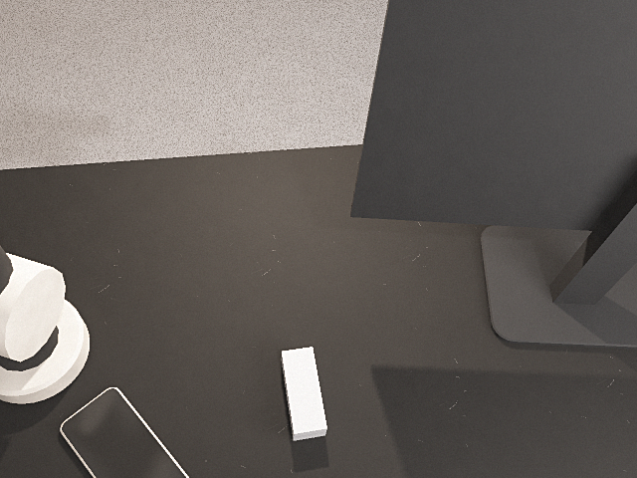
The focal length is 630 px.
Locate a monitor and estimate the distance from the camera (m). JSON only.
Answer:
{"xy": [566, 146], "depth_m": 0.580}

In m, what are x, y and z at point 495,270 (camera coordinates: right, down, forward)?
(0.230, 0.041, 0.814)

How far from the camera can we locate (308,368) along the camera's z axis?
2.332ft

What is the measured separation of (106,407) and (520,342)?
19.16 inches

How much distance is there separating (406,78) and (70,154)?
1.57 metres

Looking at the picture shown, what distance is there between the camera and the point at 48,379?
0.68m

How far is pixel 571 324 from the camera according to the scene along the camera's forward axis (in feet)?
2.56

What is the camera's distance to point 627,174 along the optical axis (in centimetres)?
61.2

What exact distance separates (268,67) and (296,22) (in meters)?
0.24

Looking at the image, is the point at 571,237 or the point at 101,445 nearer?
the point at 101,445

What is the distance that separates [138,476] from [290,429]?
164 millimetres

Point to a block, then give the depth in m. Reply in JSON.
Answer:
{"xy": [304, 393], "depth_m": 0.696}

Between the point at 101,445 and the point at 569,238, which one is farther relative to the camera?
the point at 569,238

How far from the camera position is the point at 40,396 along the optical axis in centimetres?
69.2

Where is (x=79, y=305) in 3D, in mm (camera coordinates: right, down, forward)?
(-287, 79, 767)

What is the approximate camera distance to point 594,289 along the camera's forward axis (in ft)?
2.49

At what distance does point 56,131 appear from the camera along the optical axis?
190.2 centimetres

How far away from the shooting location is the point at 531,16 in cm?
45.9
